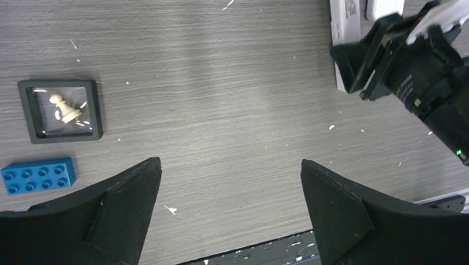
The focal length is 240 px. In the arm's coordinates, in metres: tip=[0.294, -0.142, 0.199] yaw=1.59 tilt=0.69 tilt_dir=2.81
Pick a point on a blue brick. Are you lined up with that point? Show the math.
Blue brick: at (44, 175)
Where the gripper would land if lowered vertically: (193, 115)
Error right in the picture ≈ -0.175 m
Error up in the picture ≈ -0.059 m
Picture right, in the arm's axes = (cos(yaw), sin(yaw)) = (cos(1.59), sin(1.59)) = (-0.019, 1.000)
Picture up, in the arm's axes = (-sin(yaw), cos(yaw)) = (-1.000, -0.019)
Move = error right × picture right + error up × picture up = -0.175 × (-0.019, 1.000) + (-0.059) × (-1.000, -0.019) = (0.062, -0.174) m
New position = tip + move = (0.294, -0.142) + (0.062, -0.174) = (0.356, -0.316) m
Length of the move = √(0.062² + (-0.174)²) = 0.185 m
Lined up (within 0.02 m)? 0.185 ≥ 0.02, so no
